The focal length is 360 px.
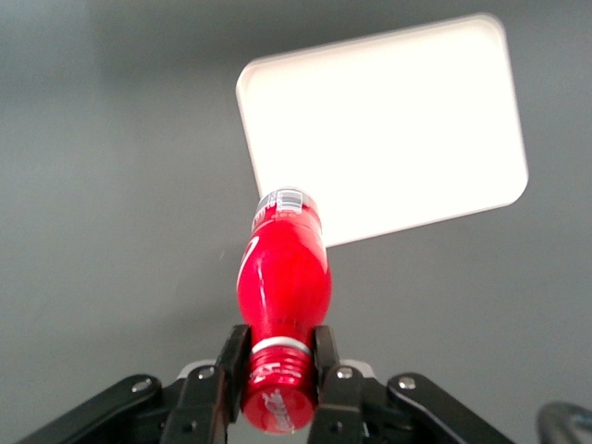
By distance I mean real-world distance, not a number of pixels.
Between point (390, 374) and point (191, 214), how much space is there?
37.5cm

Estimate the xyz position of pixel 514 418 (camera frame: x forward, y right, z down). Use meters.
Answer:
(0.549, 0.334, 0.305)

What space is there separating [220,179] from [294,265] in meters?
0.352

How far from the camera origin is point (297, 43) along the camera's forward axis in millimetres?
489

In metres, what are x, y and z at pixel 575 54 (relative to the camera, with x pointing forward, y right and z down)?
(0.514, 0.401, -0.245)

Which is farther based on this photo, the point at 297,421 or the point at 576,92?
the point at 576,92

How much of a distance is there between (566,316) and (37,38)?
854 mm

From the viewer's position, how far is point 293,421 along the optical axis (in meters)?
0.128

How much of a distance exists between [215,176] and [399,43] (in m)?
0.317

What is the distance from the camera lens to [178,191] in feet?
1.615

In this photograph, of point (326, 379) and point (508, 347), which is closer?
point (326, 379)

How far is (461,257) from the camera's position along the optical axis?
20.68 inches

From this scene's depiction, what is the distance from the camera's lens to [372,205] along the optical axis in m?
0.510

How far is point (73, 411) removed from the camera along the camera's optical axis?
93 mm

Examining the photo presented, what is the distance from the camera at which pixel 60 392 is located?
1.647 ft

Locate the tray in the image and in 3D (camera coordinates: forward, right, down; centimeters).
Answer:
(417, 139), at (50.7, 16.8, -11.9)

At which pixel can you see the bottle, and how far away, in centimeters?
(283, 277), 16.4 centimeters

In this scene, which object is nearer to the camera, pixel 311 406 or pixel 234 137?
pixel 311 406

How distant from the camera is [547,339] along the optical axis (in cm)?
54.3
